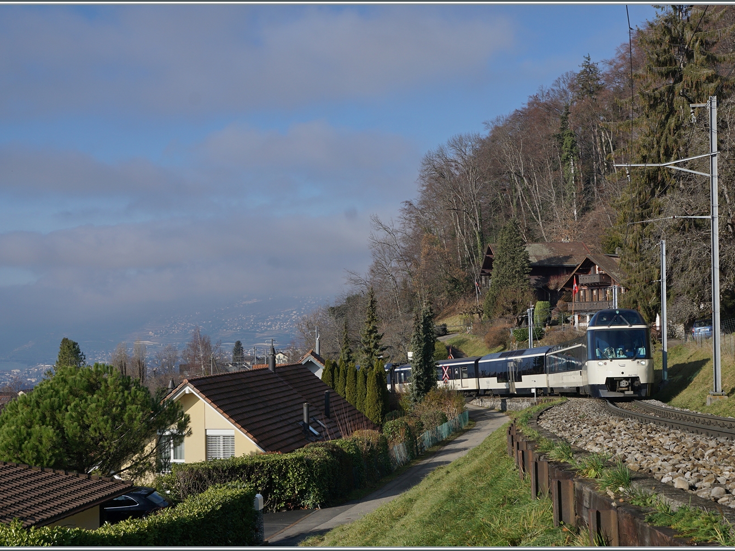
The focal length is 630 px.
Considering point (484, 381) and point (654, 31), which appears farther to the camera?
point (484, 381)

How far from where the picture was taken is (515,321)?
63801 millimetres

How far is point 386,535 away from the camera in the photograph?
11190 mm

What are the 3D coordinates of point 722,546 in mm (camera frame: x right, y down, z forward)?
(2491, 1904, 4360)

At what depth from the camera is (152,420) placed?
1592cm

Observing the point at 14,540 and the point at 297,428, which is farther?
the point at 297,428

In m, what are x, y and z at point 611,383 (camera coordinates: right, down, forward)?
(8.83, 3.91, 22.58)

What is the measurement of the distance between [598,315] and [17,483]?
19.4 metres

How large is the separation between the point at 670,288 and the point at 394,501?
26756mm

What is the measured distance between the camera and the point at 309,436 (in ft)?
82.4

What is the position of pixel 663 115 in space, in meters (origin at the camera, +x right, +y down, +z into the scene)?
(17.83, -9.64, 37.59)

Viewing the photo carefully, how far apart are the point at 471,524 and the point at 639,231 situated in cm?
3587

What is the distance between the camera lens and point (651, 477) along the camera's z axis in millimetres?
6230

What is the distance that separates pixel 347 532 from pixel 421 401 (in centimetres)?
2802

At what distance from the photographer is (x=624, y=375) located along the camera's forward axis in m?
22.4

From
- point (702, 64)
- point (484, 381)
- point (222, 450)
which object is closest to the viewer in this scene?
point (222, 450)

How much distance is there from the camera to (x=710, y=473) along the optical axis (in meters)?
6.14

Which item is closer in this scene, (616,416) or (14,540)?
(14,540)

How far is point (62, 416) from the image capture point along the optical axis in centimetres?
1439

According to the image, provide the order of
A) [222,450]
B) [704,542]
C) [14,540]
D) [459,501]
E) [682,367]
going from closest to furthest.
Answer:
1. [704,542]
2. [14,540]
3. [459,501]
4. [222,450]
5. [682,367]

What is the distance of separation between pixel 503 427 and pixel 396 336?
46.3 m

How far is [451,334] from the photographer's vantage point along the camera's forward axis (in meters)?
74.4

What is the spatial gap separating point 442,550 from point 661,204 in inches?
1422
